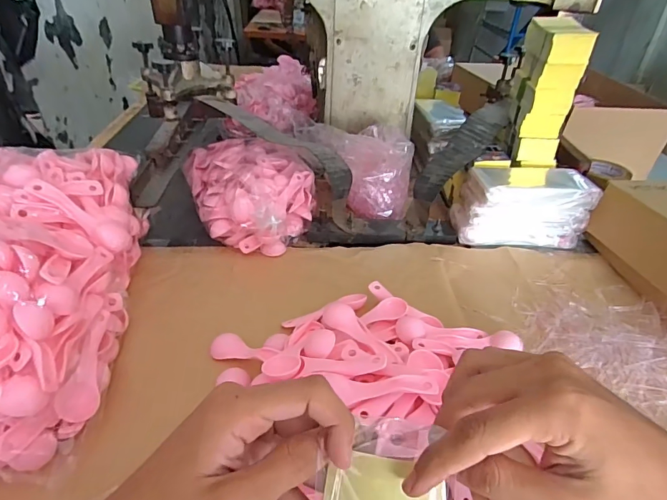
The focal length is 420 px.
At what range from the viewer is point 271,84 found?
3.444 ft

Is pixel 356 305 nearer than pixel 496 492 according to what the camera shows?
No

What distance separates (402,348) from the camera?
443mm

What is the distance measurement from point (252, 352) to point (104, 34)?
196.4cm

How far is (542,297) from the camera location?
1.856 feet

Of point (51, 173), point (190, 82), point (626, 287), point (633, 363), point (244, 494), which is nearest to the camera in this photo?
point (244, 494)

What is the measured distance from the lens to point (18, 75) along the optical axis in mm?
1388

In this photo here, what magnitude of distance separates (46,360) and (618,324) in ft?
2.059

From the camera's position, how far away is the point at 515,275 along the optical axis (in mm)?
602

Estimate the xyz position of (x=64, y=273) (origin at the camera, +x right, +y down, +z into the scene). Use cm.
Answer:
(-25.0, 2.4, 41.2)

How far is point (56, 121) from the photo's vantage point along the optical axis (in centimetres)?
157.2

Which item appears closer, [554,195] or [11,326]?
[11,326]

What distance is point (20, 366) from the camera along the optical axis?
35.3cm

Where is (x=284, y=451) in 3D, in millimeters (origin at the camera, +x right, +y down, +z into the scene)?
(-22, 93, 190)

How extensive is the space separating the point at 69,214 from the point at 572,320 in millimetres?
614

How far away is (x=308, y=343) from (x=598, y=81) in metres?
1.637

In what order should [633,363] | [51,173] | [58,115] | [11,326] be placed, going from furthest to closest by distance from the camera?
1. [58,115]
2. [51,173]
3. [633,363]
4. [11,326]

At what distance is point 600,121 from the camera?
1512mm

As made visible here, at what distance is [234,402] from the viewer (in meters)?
0.191

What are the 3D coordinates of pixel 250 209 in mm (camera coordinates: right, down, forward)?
(-111, -52, 584)

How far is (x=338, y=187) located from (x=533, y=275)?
12.61 inches

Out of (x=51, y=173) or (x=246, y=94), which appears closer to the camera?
(x=51, y=173)

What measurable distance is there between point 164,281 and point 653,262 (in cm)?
66.9
